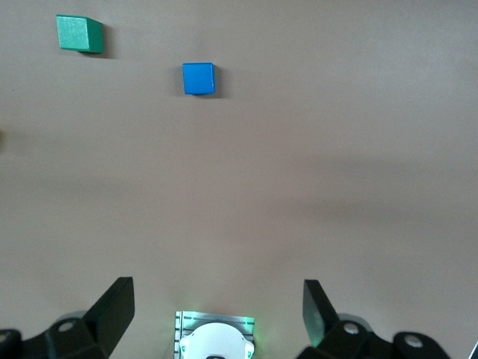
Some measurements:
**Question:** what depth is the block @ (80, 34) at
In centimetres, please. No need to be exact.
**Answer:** Approx. 46 centimetres

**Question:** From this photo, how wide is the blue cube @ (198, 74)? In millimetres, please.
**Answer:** Approx. 50 millimetres

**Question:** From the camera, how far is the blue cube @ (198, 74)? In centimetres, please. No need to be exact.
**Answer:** Approx. 48 centimetres

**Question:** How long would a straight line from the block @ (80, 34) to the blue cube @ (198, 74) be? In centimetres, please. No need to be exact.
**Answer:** Approx. 20 centimetres

